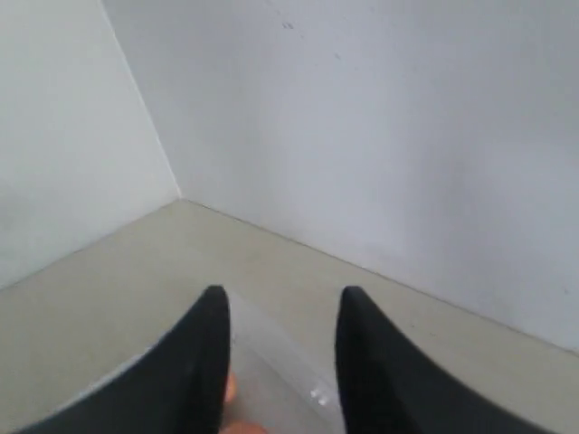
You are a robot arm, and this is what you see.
Q1. depth from camera for point 479,117
a. 10 cm
b. 20 cm
c. 38 cm
A1. c

Q2. What's the range from the camera to point 112,194?
a. 93 cm
b. 62 cm
c. 139 cm
d. 42 cm
A2. a

Q3. Judge whether point 553,314 lies more than 26 cm away from the camera.
a. Yes
b. No
A3. a

Q4. What's the distance between point 479,117 and point 510,120?
a. 3 cm
b. 1 cm
A4. a

Q5. At what distance from the camera does point 17,118 appear?
a. 56 cm
b. 111 cm
c. 79 cm
A5. c

Q6. Can you tell how far point 529,283 is from the camera?
a. 42 cm
b. 83 cm
c. 319 cm
d. 162 cm
A6. a

Q7. Tell me the distance between the camera and point 510,120.
a. 36 cm
b. 105 cm
c. 61 cm
A7. a

Q8. Give the depth of point 542,333 relative to the camera.
a. 73 cm
b. 123 cm
c. 44 cm
d. 206 cm
A8. c

